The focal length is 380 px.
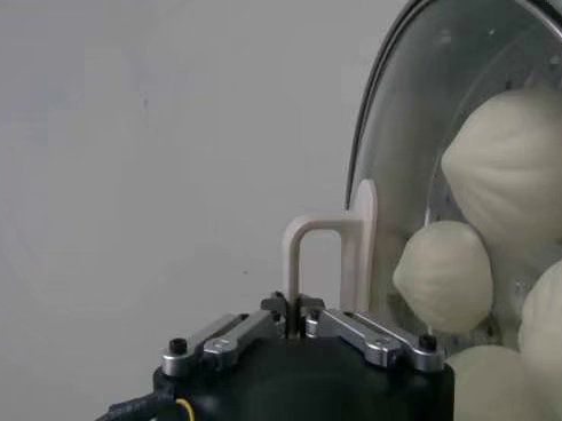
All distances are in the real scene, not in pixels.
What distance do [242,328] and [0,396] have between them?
0.555 meters

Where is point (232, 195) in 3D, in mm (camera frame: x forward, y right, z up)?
(504, -65, 21)

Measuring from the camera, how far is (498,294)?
0.237 metres

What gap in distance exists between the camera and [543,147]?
0.159 metres

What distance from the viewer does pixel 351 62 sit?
1.639 feet

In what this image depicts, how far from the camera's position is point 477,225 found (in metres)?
0.230

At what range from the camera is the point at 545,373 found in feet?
0.430

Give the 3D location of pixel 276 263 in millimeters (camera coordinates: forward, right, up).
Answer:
(514, -7, -73)

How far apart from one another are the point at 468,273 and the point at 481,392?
70 millimetres

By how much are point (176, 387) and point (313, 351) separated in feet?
0.182

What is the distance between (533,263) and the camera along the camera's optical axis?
0.691ft

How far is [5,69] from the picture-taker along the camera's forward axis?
1.590 ft

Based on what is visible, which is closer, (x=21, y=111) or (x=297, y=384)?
(x=297, y=384)

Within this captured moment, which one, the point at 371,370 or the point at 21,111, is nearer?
the point at 371,370

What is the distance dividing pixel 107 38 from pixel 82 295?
0.345 meters

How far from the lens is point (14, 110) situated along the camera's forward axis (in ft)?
1.604

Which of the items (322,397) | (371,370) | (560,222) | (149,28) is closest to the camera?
(322,397)

